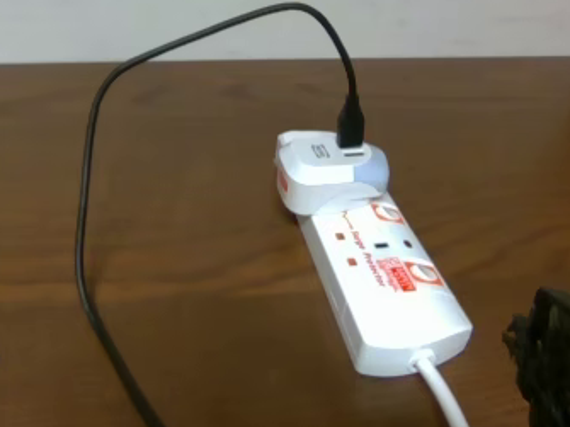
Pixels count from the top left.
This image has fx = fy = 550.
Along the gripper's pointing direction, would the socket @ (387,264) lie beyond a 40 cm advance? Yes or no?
No
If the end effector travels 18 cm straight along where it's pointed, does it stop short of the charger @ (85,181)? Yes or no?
Yes
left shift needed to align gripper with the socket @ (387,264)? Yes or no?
No
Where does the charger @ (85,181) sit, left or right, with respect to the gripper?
Left
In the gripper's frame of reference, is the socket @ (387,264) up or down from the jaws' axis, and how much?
12.4 cm down
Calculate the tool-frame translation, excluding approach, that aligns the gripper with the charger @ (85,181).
11.2 cm to the left, 12.3 cm down
